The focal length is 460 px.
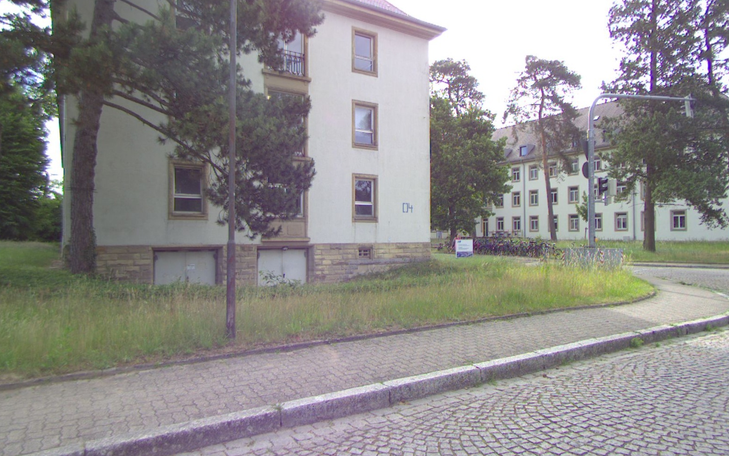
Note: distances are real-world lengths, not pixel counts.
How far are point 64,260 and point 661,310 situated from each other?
1714 cm

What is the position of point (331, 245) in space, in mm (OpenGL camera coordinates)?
(-1555, -795, -21397)

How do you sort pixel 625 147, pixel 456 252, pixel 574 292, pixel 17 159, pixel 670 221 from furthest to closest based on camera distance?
pixel 670 221, pixel 17 159, pixel 625 147, pixel 456 252, pixel 574 292

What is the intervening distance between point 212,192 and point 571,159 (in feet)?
195

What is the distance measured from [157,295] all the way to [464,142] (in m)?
31.9

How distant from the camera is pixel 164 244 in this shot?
17309mm

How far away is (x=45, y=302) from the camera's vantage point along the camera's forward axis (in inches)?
299

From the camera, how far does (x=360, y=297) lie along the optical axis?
8733 millimetres

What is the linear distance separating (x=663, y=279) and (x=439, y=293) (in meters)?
9.87

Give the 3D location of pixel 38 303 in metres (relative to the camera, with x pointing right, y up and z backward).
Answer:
(-5.20, -1.16, -7.05)

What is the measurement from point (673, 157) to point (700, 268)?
12057 mm

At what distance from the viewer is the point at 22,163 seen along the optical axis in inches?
1629

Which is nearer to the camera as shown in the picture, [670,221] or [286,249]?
[286,249]

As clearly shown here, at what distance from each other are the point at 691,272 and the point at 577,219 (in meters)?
44.7

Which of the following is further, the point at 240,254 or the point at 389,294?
the point at 240,254

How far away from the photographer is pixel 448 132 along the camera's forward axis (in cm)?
4041

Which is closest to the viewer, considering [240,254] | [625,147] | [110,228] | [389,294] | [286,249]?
[389,294]

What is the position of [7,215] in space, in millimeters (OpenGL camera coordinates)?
(-32202, 1044, -39626)

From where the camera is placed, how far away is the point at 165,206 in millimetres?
17255

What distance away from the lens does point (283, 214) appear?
11.9 metres

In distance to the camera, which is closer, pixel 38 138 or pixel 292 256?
pixel 292 256

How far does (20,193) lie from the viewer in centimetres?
4169

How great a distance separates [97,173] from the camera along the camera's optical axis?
16.0m
